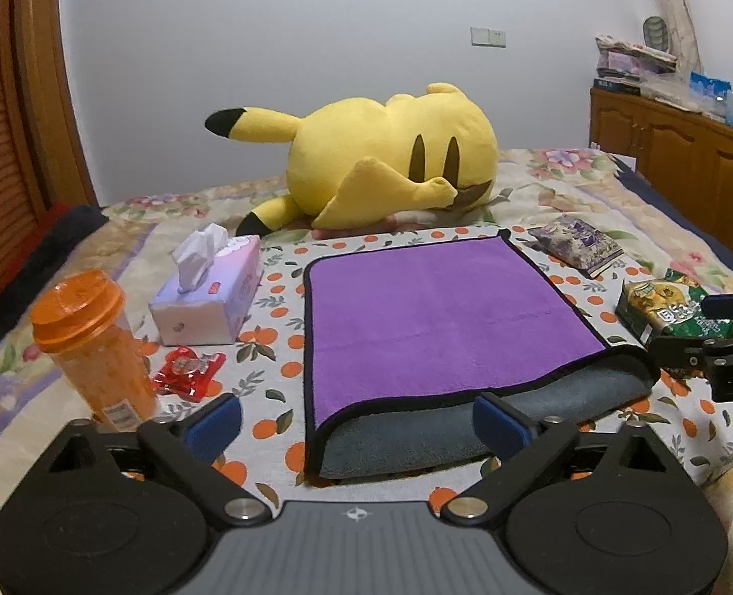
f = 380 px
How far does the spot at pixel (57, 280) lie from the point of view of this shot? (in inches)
20.2

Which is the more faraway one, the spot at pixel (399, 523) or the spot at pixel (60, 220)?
spot at pixel (60, 220)

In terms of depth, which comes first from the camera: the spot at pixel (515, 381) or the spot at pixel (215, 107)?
spot at pixel (515, 381)

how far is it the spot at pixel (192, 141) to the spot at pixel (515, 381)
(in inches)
68.3

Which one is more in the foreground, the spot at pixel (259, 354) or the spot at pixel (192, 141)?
spot at pixel (259, 354)

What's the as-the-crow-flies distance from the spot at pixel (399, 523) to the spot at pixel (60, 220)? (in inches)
36.8

